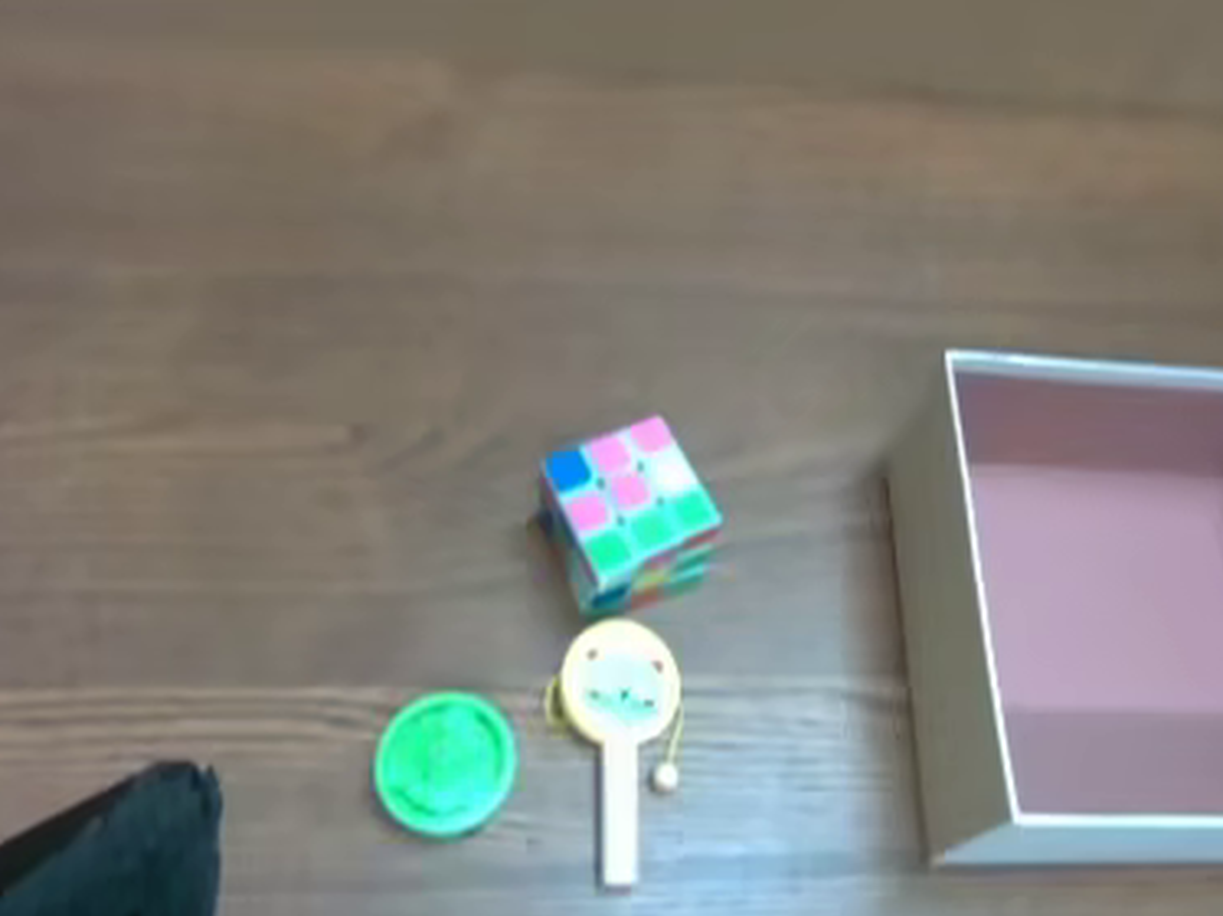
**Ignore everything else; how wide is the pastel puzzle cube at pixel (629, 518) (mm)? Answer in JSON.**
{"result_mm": 63}

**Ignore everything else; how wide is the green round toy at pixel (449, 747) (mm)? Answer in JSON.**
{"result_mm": 51}

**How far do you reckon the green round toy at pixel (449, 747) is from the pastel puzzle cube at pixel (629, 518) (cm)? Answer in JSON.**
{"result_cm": 11.1}

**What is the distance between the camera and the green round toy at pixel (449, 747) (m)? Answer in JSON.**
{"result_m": 0.405}

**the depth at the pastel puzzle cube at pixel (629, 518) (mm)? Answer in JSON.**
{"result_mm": 425}

